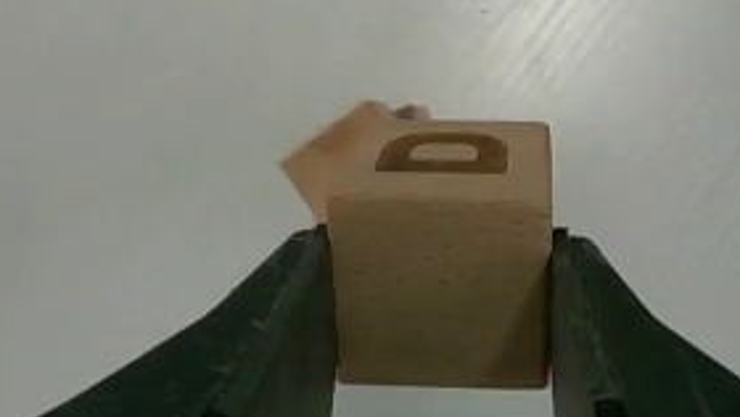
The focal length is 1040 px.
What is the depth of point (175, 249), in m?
0.42
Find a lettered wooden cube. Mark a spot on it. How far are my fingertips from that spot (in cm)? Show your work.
Where the fingertips would meet: at (443, 248), depth ≈ 14.9 cm
Lettered wooden cube: at (437, 204), depth ≈ 13.6 cm
Ahead = object depth − fingertip depth = 13.6 − 14.9 = -1.3 cm
Right of the fingertips ≈ 0.0 cm
Down from the fingertips ≈ -0.7 cm
Total distance = √(ahead² + right² + down²) = √((-1.3)² + 0.0² + (-0.7)²) = 1.5 cm
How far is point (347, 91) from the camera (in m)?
0.42
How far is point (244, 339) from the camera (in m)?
0.10
